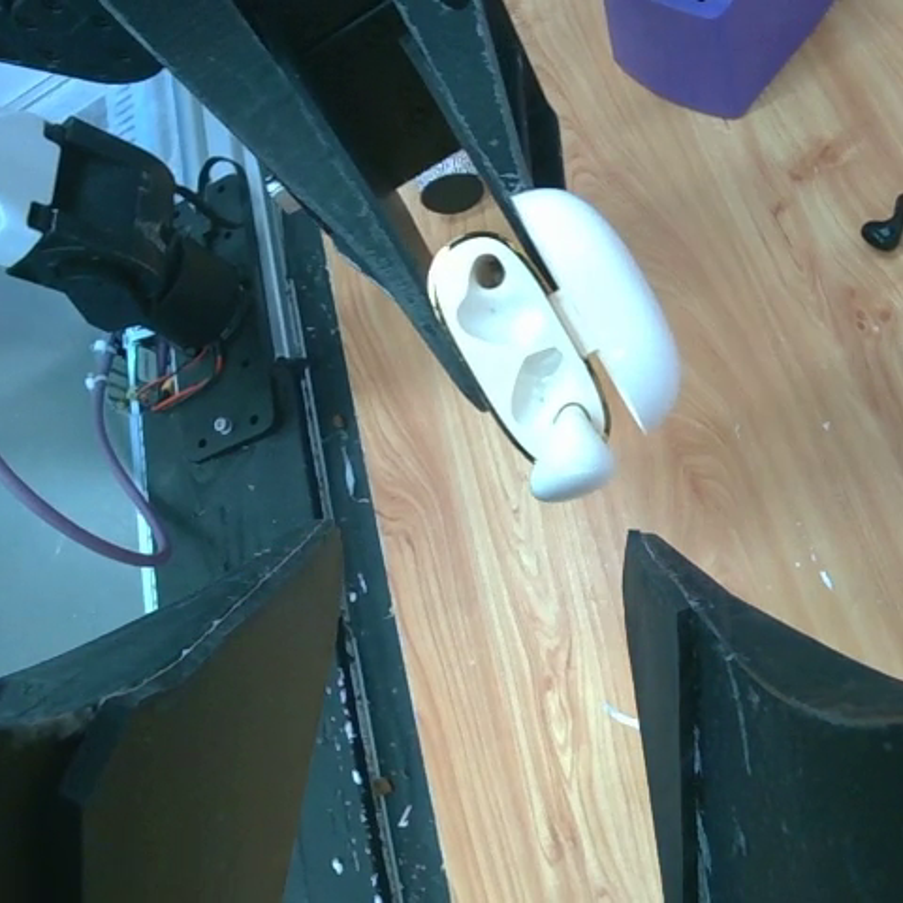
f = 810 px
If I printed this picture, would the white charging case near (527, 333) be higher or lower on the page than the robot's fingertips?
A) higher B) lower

A

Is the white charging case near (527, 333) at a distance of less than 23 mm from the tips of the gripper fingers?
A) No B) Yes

A

